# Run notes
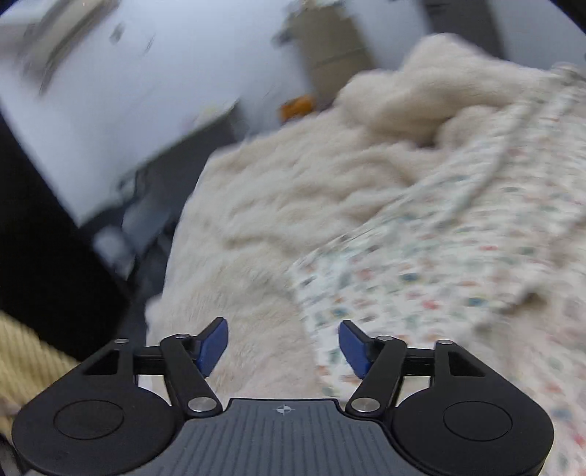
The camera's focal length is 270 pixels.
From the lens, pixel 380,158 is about 0.55 m away.
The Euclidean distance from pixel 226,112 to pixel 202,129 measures 0.19 m.
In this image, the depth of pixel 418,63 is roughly 0.49 m.
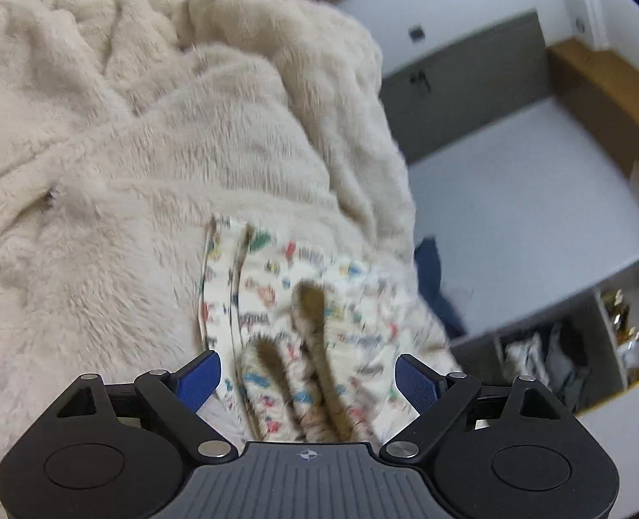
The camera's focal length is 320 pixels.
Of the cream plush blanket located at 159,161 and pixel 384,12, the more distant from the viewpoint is pixel 384,12.
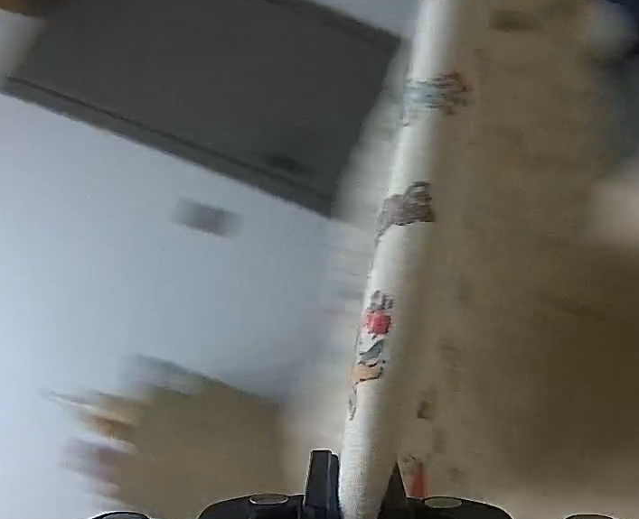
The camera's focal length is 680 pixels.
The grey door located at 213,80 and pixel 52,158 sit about 0.62 m from each other.
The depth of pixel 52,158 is 2.14 m.
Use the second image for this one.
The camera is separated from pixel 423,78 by 1.81 m.
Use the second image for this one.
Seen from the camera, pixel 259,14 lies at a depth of 0.32 m.
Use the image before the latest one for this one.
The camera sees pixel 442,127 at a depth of 2.16 m.
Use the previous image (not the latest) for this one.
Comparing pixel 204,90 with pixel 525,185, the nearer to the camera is pixel 204,90.
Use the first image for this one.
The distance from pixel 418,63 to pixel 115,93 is 1.94 m.
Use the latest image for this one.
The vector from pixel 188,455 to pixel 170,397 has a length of 0.15 m.
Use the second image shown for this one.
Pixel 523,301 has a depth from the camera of 1.58 m.
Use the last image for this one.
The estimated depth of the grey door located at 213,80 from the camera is 2.33 m.
